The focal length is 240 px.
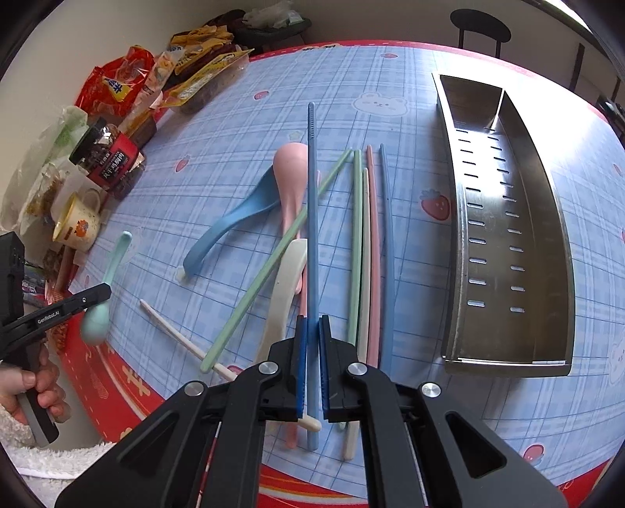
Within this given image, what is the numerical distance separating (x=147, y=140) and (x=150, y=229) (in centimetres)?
28.7

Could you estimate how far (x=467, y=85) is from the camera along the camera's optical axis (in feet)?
0.559

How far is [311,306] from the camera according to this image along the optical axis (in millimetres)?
129

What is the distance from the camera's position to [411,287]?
0.155 m

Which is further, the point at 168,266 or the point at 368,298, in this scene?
the point at 168,266

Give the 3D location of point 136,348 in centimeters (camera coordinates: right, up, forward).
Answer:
(-19.2, -9.8, 20.1)

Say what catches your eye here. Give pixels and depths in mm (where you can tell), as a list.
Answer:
- blue spoon [231,224]: 195 mm
- blue chopstick [311,218]: 143 mm
- green chopstick [273,262]: 181 mm
- cream chopstick [175,335]: 190 mm
- black stool [480,23]
- cream spoon [283,289]: 156 mm

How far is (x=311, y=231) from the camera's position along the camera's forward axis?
14.1 centimetres

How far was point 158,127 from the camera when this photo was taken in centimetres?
39.8

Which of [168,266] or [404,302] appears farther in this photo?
[168,266]

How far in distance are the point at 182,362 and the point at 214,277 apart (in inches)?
3.36

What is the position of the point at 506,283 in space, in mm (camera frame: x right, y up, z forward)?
(143, -17, 133)

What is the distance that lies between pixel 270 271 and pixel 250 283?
2.2 cm

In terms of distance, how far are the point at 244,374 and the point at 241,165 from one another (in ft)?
0.764

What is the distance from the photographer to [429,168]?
183 millimetres

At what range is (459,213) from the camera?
122 mm

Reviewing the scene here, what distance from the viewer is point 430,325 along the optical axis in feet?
0.467

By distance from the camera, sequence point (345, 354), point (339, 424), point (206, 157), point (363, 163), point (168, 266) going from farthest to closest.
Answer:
1. point (206, 157)
2. point (168, 266)
3. point (363, 163)
4. point (339, 424)
5. point (345, 354)
